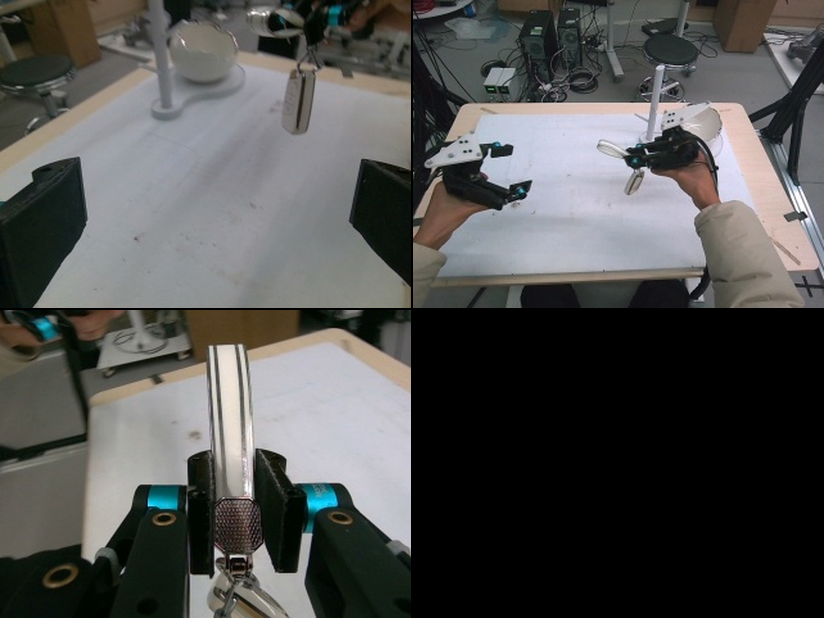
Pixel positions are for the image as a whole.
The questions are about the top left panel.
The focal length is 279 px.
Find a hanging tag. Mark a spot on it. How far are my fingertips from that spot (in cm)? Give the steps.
Where the fingertips would meet: at (215, 169), depth ≈ 11.2 cm
Hanging tag: at (298, 101), depth ≈ 26.7 cm
Ahead = object depth - fingertip depth = 26.7 - 11.2 = 15.5 cm
Right of the fingertips ≈ 9.5 cm
Down from the fingertips ≈ -5.7 cm
Total distance = sqrt(ahead^2 + right^2 + down^2) = sqrt(15.5^2 + 9.5^2 + (-5.7)^2) = 19.1 cm
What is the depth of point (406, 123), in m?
0.467
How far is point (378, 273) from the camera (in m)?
0.274
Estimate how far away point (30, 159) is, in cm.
42.6
